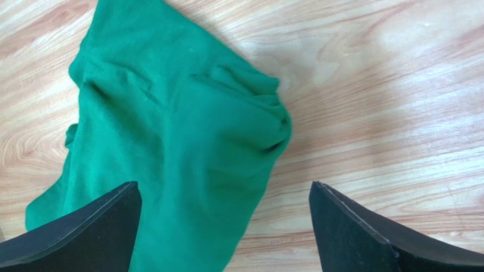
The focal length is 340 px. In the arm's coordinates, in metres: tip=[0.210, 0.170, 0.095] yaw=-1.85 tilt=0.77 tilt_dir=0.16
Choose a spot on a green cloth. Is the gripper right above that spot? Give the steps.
Green cloth: pixel (181, 130)
Spot straight below the gripper: (269, 160)
Gap right in the picture ≈ -0.055 m
Gap up in the picture ≈ 0.018 m
Picture right, in the arm's axes = (cos(yaw), sin(yaw)) = (cos(-1.85), sin(-1.85)) = (-0.276, -0.961)
Picture up, in the arm's axes = (-sin(yaw), cos(yaw)) = (0.961, -0.276)
Move = gap right × picture right + gap up × picture up = -0.055 × (-0.276, -0.961) + 0.018 × (0.961, -0.276) = (0.032, 0.048) m
Goal = tip + move = (0.210, 0.170) + (0.032, 0.048) = (0.242, 0.218) m
Length of the move = √(0.032² + 0.048²) = 0.058 m
Lined up (within 0.02 m)? 0.058 ≥ 0.02, so no
